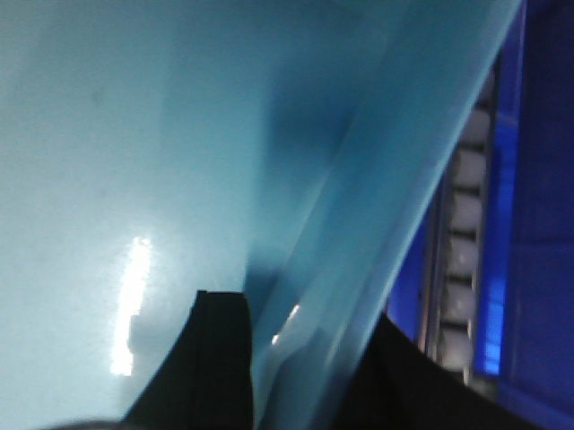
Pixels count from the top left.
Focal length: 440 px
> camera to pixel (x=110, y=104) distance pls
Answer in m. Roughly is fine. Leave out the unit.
0.19
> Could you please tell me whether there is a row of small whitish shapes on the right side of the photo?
Yes, a row of small whitish shapes runs down the right side.
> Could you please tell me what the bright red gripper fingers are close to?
The gripper fingers are black, not red; they're by a light blue rim.
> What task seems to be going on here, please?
Apparently gripping or handling a smooth, rimmed object
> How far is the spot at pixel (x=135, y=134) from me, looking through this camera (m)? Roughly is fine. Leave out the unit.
0.19
